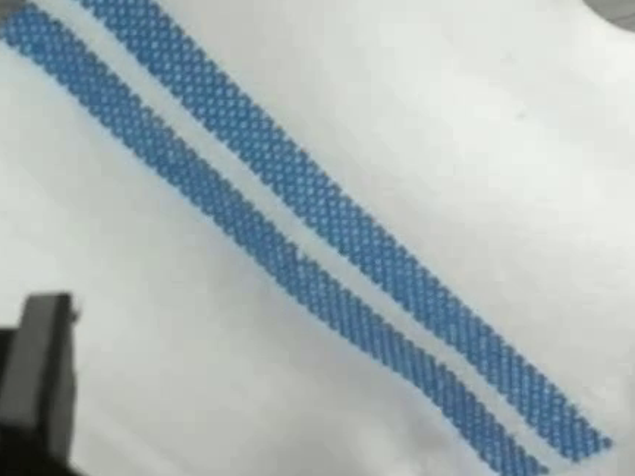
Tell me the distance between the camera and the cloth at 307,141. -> ~8.3 inches
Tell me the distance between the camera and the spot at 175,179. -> ~8.3 inches
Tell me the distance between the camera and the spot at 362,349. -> ~8.9 inches
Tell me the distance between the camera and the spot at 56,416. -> ~5.0 inches
